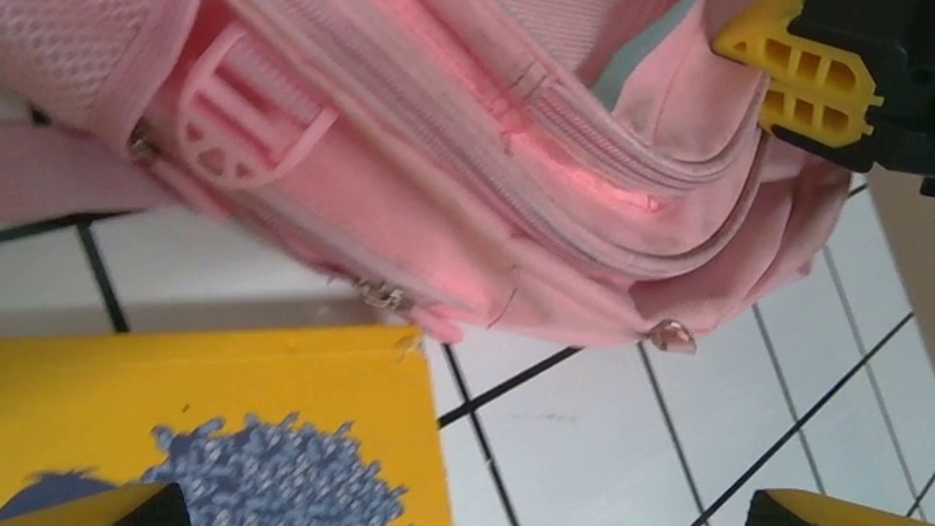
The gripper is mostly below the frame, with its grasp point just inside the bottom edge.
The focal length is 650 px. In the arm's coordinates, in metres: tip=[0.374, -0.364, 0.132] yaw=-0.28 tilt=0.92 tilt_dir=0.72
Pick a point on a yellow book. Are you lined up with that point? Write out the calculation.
Yellow book: pixel (298, 436)
Spot straight below the gripper: (249, 495)
Offset right in the picture ≈ 0.013 m
Offset up in the picture ≈ 0.016 m
Picture right, in the arm's axes = (cos(yaw), sin(yaw)) = (cos(-0.28), sin(-0.28)) = (0.961, -0.276)
Picture up, in the arm's axes = (-sin(yaw), cos(yaw)) = (0.276, 0.961)
Move = offset right × picture right + offset up × picture up = 0.013 × (0.961, -0.276) + 0.016 × (0.276, 0.961) = (0.017, 0.012) m
New position = tip + move = (0.374, -0.364) + (0.017, 0.012) = (0.391, -0.352) m
Length of the move = √(0.017² + 0.012²) = 0.021 m
Lined up (within 0.02 m)? 0.021 ≥ 0.02, so no
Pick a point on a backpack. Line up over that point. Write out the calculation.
Backpack: pixel (457, 91)
Spot straight below the gripper: (249, 495)
Offset right in the picture ≈ 0.029 m
Offset up in the picture ≈ 0.103 m
Picture right, in the arm's axes = (cos(yaw), sin(yaw)) = (cos(-0.28), sin(-0.28)) = (0.961, -0.276)
Picture up, in the arm's axes = (-sin(yaw), cos(yaw)) = (0.276, 0.961)
Move = offset right × picture right + offset up × picture up = 0.029 × (0.961, -0.276) + 0.103 × (0.276, 0.961) = (0.056, 0.091) m
New position = tip + move = (0.374, -0.364) + (0.056, 0.091) = (0.430, -0.273) m
Length of the move = √(0.056² + 0.091²) = 0.107 m
Already lined up (within 0.02 m)? 0.107 ≥ 0.02, so no
